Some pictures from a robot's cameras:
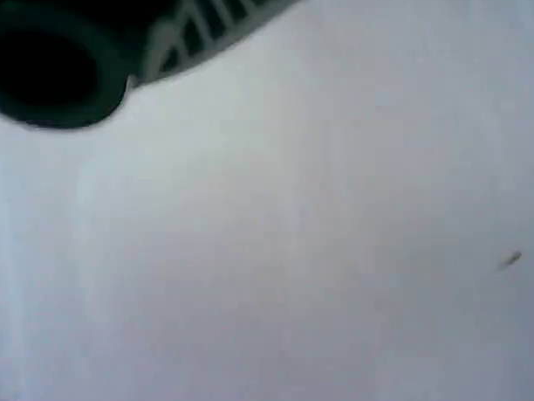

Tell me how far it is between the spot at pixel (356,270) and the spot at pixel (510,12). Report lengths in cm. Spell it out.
fifteen centimetres
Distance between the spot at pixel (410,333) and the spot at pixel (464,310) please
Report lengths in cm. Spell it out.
three centimetres
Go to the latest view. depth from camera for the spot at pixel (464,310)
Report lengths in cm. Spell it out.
twenty-two centimetres
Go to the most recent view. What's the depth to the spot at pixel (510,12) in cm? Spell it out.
twenty centimetres
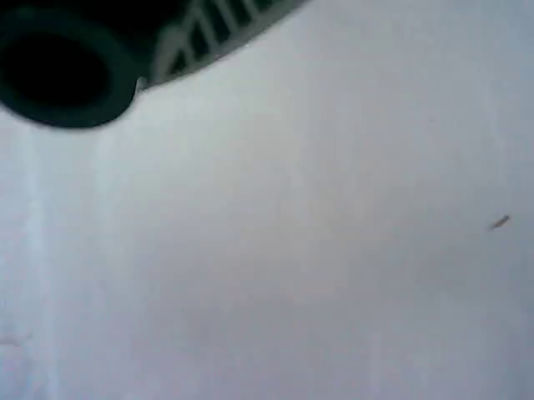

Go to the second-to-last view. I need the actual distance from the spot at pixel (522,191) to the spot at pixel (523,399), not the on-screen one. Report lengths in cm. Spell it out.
twelve centimetres
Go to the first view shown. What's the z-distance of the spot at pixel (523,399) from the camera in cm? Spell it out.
twenty-two centimetres
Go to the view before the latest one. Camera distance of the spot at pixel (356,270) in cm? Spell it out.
twenty-three centimetres
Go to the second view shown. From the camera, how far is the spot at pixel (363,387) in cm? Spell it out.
twenty-three centimetres
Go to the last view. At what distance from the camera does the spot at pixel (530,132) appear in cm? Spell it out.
twenty-one centimetres
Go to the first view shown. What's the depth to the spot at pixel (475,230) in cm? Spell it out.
twenty-two centimetres
